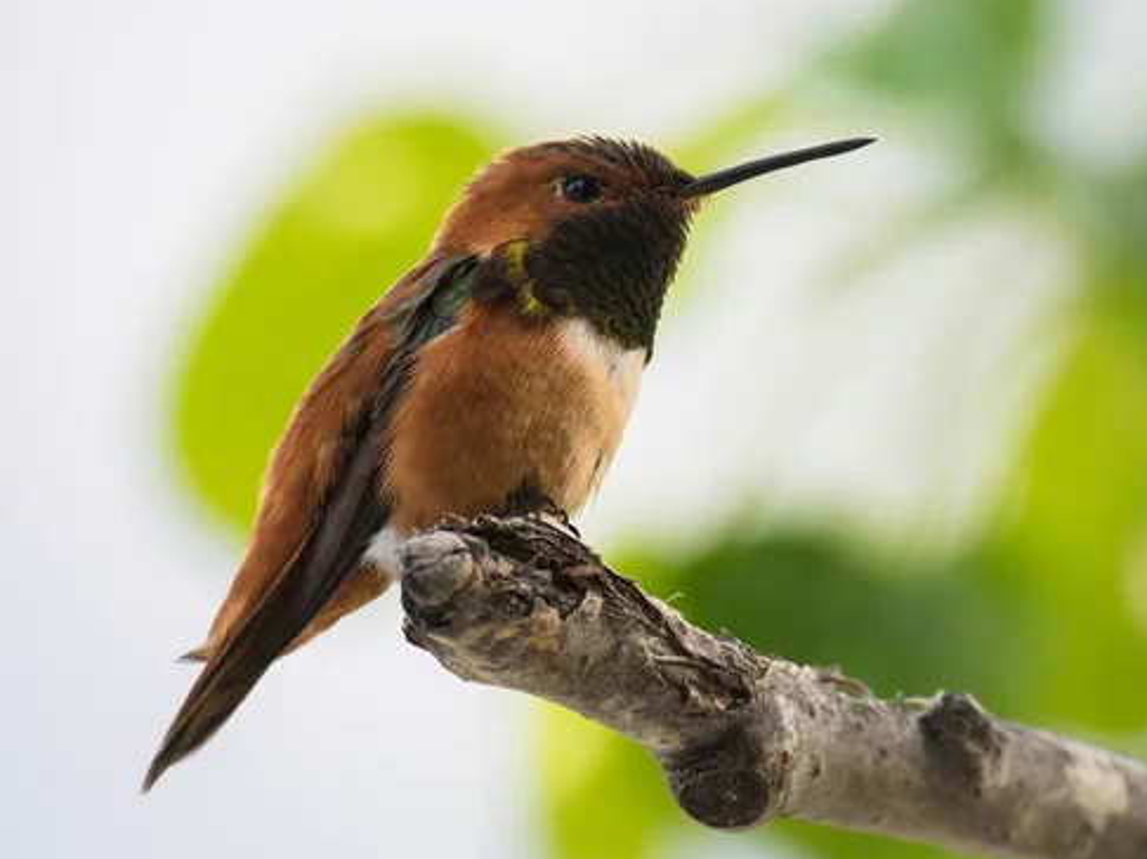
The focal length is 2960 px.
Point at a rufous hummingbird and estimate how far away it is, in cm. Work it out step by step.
Location: (461, 392)
Edge pixels: (149, 782), (829, 145)
Span in pixels = sqrt((829 - 149)^2 + (782 - 145)^2) = 932 px
Physical span ≈ 7.8 cm
Distance from the camera = focal length * physical span / span in pixels = 2960 * 7.8 / 932 = 24.8 cm
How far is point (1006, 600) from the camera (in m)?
0.283
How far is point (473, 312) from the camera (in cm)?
24.9
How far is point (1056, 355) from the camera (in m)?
0.307
